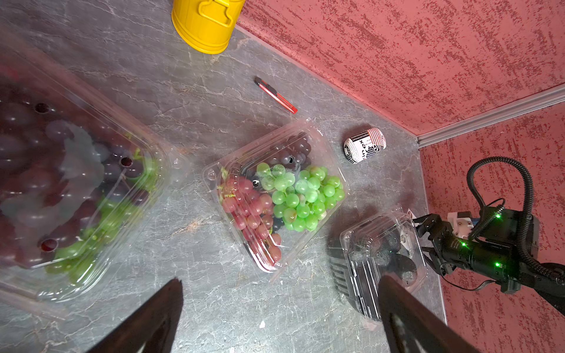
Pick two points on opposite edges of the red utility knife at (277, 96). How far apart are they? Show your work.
Physical size ≈ 10.2 cm
Opposite edges: (255, 78), (296, 112)
Size in pixels = √((296 - 255)² + (112 - 78)²) = 53 px
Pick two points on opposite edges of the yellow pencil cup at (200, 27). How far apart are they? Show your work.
Physical size ≈ 9.3 cm
Opposite edges: (175, 27), (234, 27)
Size in pixels = 234 - 175 = 59 px
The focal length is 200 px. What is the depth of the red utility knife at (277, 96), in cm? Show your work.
Distance from the camera = focal length × physical size / size in pixels = 200 × 10.2 / 53 = 38.5 cm
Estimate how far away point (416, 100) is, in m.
0.59
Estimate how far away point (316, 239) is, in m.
0.38
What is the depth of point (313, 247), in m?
0.37
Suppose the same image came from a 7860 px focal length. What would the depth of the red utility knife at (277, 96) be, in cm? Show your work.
Distance from the camera = focal length × physical size / size in pixels = 7860 × 10.2 / 53 = 1512.7 cm
